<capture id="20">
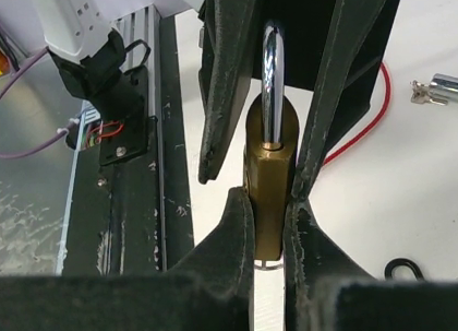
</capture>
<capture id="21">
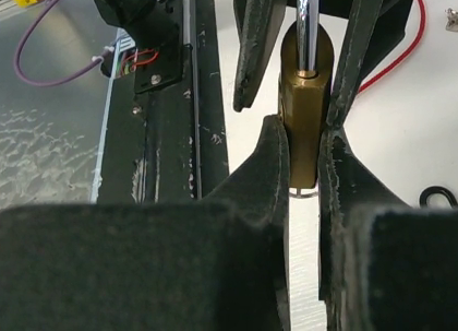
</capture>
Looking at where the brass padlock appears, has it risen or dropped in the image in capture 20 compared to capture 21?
Dropped.
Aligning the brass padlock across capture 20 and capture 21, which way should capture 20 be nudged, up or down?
Up.
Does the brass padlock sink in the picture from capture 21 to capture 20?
Yes.
